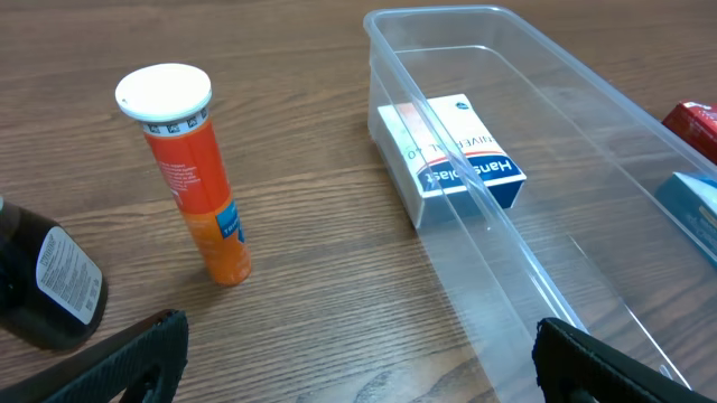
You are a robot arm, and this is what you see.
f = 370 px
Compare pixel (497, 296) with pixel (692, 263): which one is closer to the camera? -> Pixel (497, 296)
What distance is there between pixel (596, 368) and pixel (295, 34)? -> Approximately 479mm
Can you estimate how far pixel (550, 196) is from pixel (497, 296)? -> Approximately 156mm
